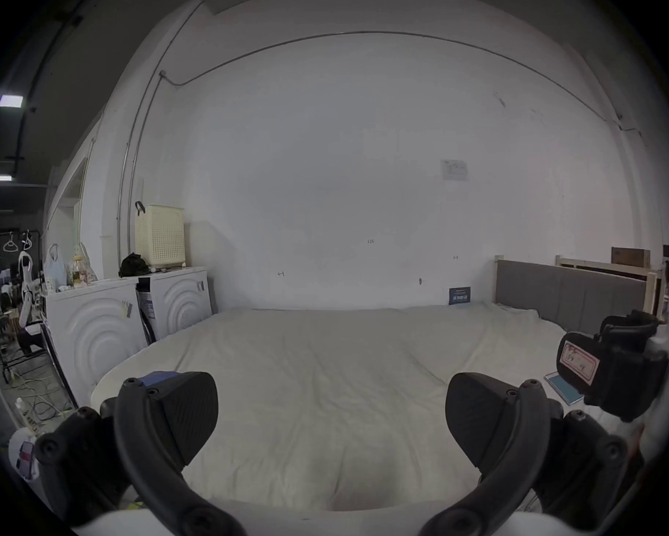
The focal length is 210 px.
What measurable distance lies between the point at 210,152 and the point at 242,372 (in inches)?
71.82

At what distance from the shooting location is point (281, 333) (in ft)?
3.199

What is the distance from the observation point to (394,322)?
1.061 m

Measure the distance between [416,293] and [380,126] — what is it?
1250 mm

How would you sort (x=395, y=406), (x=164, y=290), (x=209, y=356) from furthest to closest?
1. (x=164, y=290)
2. (x=209, y=356)
3. (x=395, y=406)

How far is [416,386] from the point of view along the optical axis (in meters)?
0.524

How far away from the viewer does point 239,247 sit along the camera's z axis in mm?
1510

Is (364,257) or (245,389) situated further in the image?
(364,257)

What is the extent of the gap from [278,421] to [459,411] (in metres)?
0.510

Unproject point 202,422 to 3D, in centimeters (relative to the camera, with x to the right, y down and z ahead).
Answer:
(-5.4, 6.3, 5.8)

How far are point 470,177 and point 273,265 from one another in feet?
5.287

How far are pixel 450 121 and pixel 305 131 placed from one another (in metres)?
1.150

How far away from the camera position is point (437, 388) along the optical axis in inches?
19.49

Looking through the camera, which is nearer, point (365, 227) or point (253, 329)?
point (253, 329)

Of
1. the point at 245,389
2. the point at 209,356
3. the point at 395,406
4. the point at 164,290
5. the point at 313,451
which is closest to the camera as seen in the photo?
the point at 313,451

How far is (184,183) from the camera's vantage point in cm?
154.2

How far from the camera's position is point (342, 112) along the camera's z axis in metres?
1.318

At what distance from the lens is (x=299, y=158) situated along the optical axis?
139.0cm

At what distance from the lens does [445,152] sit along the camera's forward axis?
125.5 cm

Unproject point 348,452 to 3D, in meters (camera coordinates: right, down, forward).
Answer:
(0.031, 0.383, 0.323)

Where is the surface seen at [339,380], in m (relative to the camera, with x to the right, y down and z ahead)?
(0.016, 0.350, 0.587)

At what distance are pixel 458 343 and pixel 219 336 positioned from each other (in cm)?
110.8
